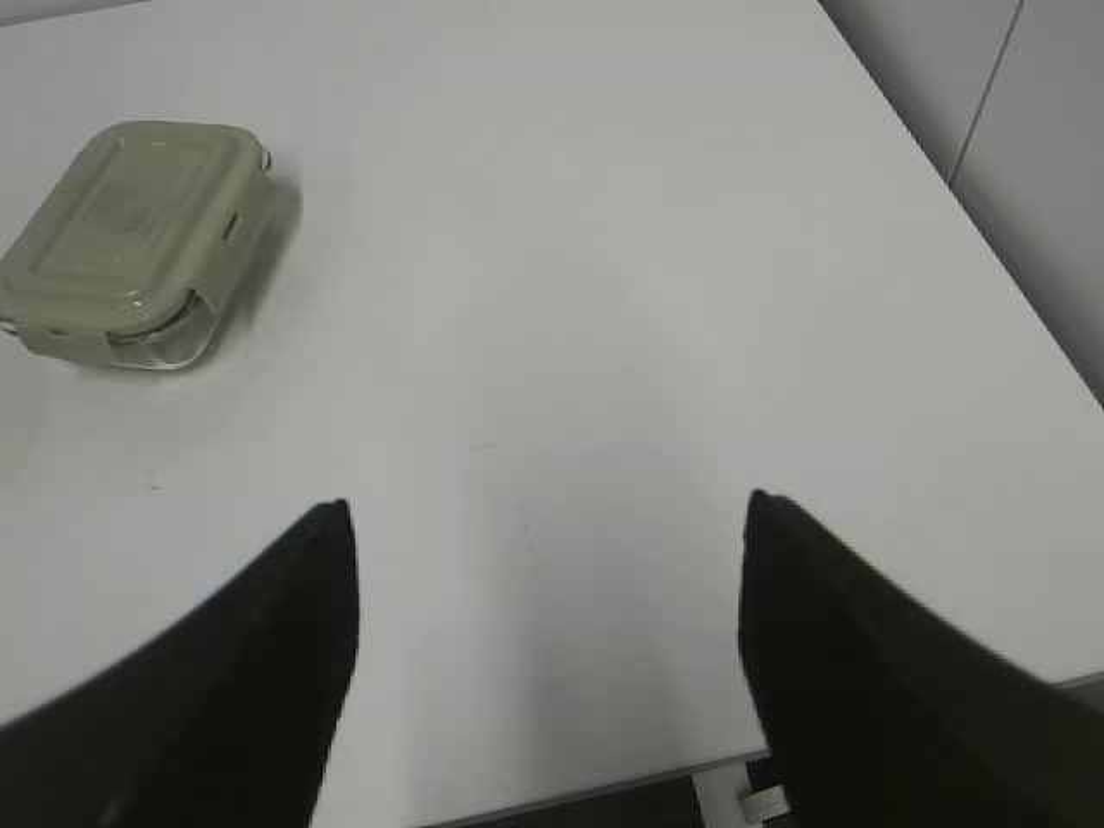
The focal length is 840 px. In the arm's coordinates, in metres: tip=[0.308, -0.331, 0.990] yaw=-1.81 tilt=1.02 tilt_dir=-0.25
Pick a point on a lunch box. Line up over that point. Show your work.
Lunch box: at (137, 242)
Going straight down, the gripper lands at: (530, 797)
Gap right in the picture ≈ -0.182 m
Gap up in the picture ≈ 0.230 m
Picture right, in the arm's axes = (cos(yaw), sin(yaw)) = (cos(-1.81), sin(-1.81)) = (-0.237, -0.972)
Picture up, in the arm's axes = (-sin(yaw), cos(yaw)) = (0.972, -0.237)
Move = gap right × picture right + gap up × picture up = -0.182 × (-0.237, -0.972) + 0.230 × (0.972, -0.237) = (0.267, 0.122) m
New position = tip + move = (0.308, -0.331) + (0.267, 0.122) = (0.575, -0.209) m
Length of the move = √(0.267² + 0.122²) = 0.294 m
Lined up before the move (within 0.02 m)? 0.294 ≥ 0.02, so no
